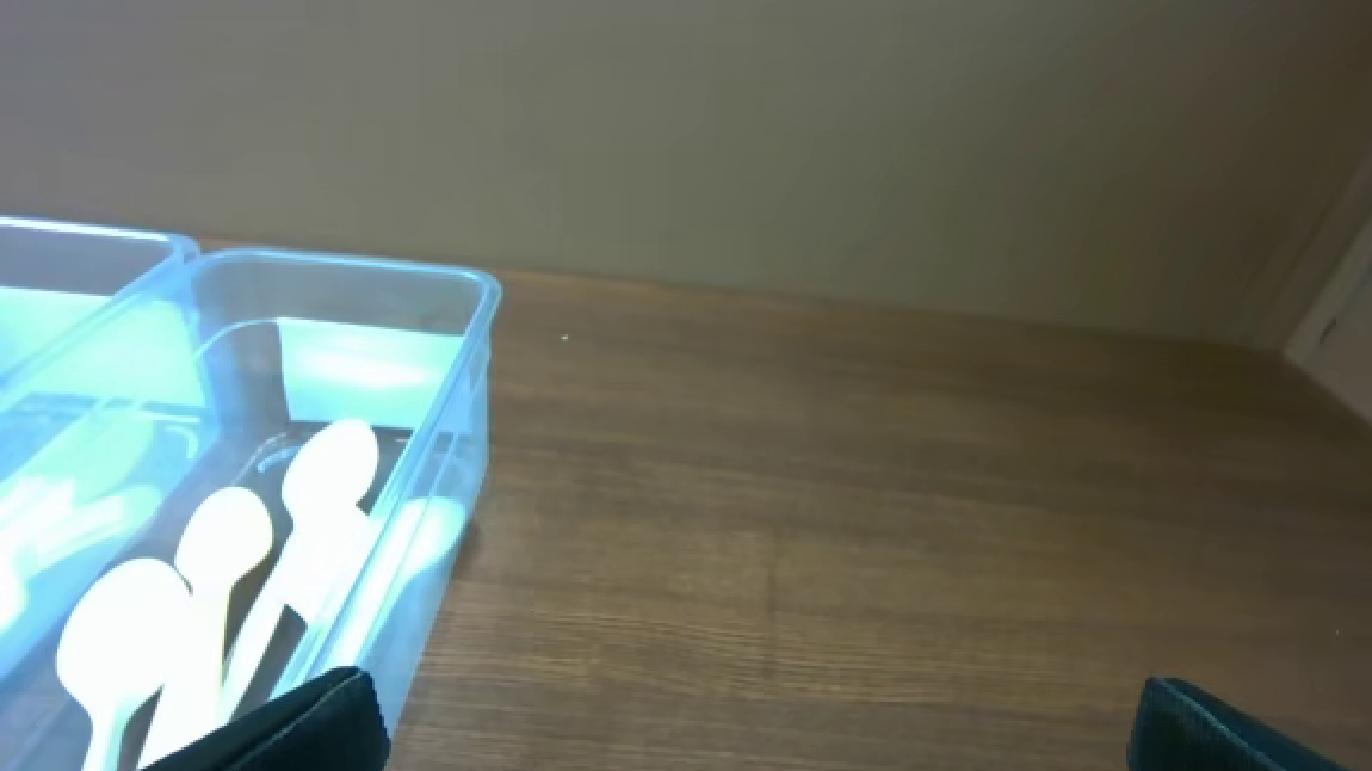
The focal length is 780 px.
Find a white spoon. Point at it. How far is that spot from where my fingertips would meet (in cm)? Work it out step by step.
Where the fingertips would meet: at (754, 711), depth ≈ 9.5 cm
White spoon: at (125, 628), depth ≈ 27.8 cm
Forward = object depth - fingertip depth = 27.8 - 9.5 = 18.3 cm
Right of the fingertips ≈ -22.9 cm
Down from the fingertips ≈ 3.8 cm
Straight-line distance = √(forward² + right² + down²) = √(18.3² + (-22.9)² + 3.8²) = 29.6 cm
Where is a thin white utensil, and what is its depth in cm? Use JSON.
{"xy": [330, 473], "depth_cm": 36.0}
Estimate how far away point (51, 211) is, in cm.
56.9
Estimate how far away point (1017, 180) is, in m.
0.588
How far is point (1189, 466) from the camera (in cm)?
50.0
